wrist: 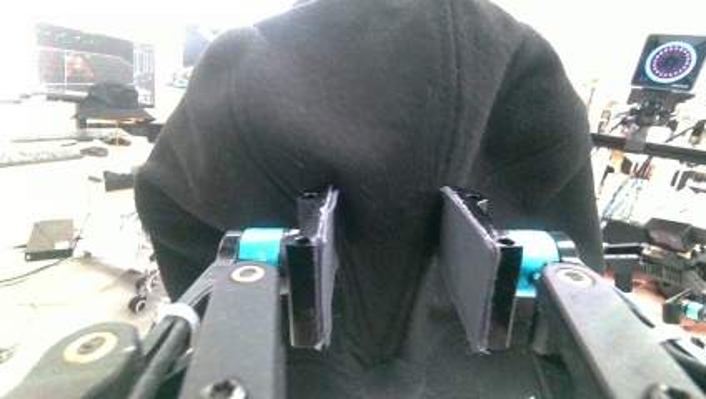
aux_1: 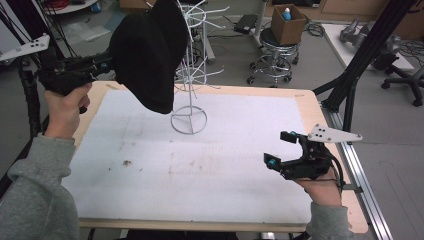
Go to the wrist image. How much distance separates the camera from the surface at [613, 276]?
roughly 443 mm

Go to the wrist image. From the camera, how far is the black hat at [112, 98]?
roughly 1380 mm

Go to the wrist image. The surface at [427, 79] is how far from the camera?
roughly 158 mm

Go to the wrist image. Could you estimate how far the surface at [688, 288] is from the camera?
roughly 374 mm

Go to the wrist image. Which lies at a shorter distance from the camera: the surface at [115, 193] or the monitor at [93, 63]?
the monitor at [93, 63]

